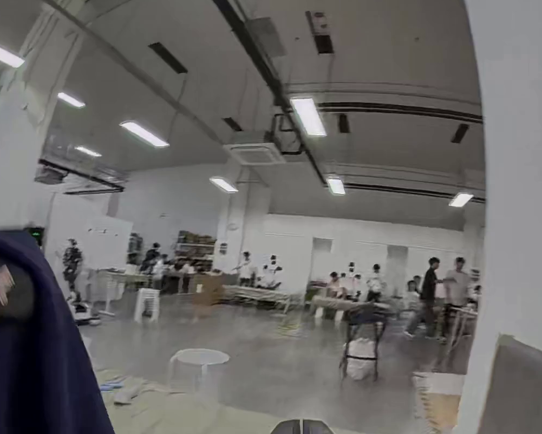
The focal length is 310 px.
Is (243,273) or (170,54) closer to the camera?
(170,54)

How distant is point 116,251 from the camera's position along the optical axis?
585.8cm

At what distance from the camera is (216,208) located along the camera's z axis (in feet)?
31.631

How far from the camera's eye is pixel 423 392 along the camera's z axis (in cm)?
229.2

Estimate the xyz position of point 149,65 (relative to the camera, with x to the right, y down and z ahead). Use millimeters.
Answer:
(-2861, -3656, 6533)

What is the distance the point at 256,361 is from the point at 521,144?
10.388 ft

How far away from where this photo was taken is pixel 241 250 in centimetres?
893.7

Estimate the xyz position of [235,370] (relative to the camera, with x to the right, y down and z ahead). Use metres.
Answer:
(-0.377, 1.496, 2.769)

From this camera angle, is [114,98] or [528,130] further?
[114,98]

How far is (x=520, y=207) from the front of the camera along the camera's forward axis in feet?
2.864

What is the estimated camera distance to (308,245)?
27.780 feet

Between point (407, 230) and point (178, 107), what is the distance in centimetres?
651.7

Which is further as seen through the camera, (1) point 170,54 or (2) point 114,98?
(2) point 114,98

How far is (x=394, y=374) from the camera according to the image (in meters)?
2.935

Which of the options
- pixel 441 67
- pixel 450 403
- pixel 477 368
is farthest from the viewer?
pixel 441 67

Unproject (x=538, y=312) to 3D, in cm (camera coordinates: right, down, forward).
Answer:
(76.4, 23.0, 62.4)

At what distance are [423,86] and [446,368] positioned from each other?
564.3 centimetres

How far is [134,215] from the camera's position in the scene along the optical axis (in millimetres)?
10345

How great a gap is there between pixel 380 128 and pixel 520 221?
26.172ft

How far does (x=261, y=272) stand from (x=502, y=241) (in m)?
7.743

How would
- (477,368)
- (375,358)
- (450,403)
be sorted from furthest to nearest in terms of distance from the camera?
(375,358) > (450,403) > (477,368)

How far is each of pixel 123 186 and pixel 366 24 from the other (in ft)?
32.116

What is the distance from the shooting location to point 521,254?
81.7 centimetres
